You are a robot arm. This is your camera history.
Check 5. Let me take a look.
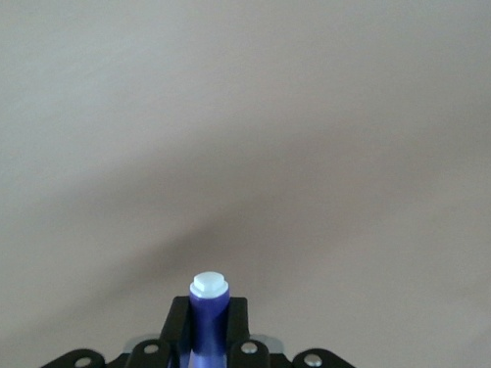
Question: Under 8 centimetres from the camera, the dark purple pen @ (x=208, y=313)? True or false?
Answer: false

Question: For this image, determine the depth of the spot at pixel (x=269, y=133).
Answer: 29 centimetres

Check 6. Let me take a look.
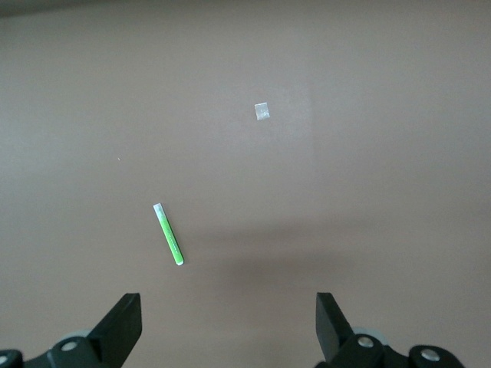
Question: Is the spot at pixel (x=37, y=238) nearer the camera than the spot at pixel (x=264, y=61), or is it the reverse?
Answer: the spot at pixel (x=264, y=61)

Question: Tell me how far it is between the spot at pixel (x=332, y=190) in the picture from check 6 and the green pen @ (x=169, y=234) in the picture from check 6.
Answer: 33 centimetres

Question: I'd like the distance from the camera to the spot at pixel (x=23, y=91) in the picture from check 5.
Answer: 24 centimetres

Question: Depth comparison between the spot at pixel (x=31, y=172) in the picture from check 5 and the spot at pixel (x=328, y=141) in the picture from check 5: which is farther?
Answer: the spot at pixel (x=328, y=141) in the picture from check 5

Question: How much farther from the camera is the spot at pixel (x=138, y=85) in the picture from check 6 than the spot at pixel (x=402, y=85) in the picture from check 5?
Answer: 27 centimetres

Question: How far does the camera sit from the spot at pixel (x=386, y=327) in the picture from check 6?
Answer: 58 centimetres

